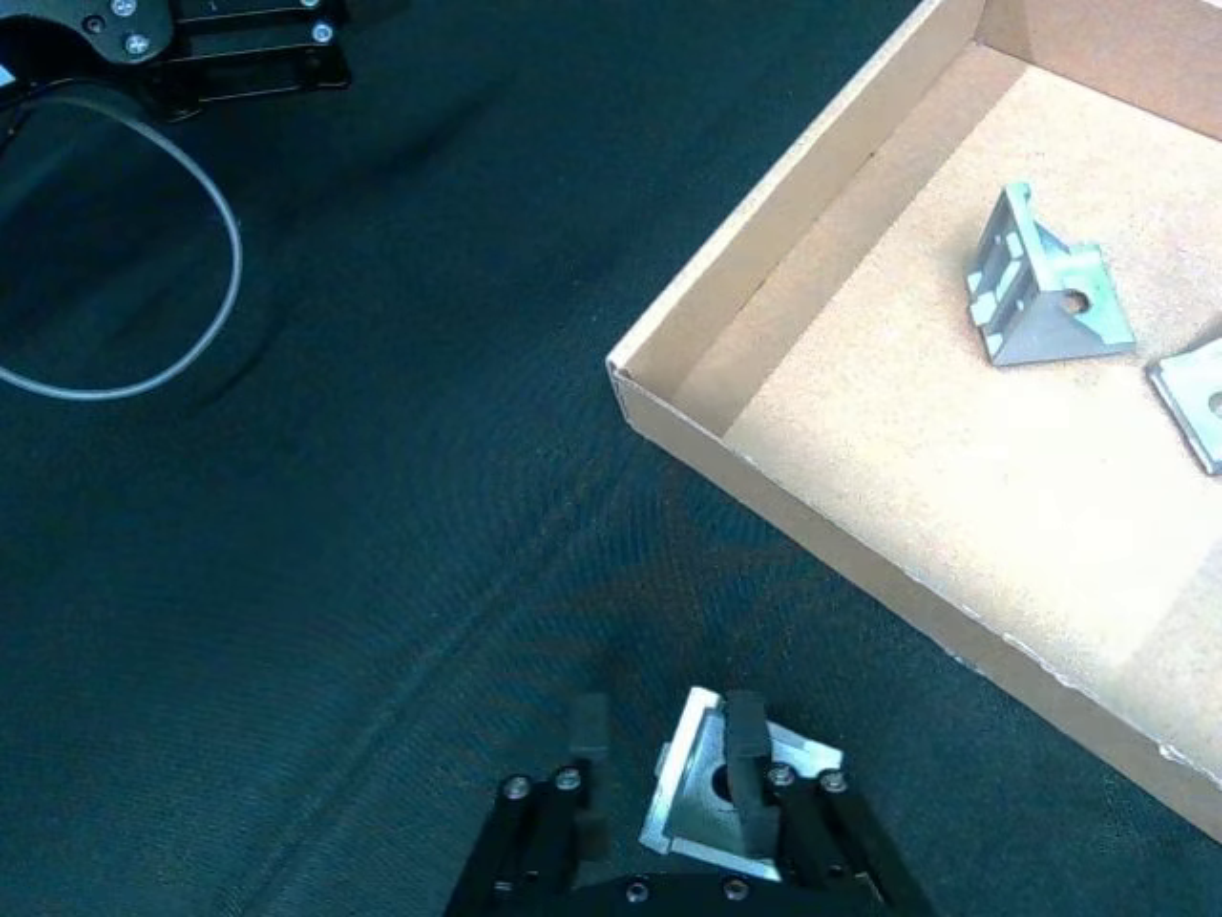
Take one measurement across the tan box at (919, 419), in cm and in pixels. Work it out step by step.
Actual span ≈ 15.6 cm
Edge pixels: (629, 419), (1169, 419)
Span in pixels = 1169 − 629 = 540 px
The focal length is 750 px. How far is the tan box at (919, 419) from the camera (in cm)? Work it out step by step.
Depth = focal length × actual span / span in pixels = 750 × 15.6 / 540 = 21.7 cm
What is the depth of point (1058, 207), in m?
0.25
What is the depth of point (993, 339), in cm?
22.4
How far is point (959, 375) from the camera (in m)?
0.23
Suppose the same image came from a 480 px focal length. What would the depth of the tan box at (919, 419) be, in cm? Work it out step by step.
Depth = focal length × actual span / span in pixels = 480 × 15.6 / 540 = 13.9 cm
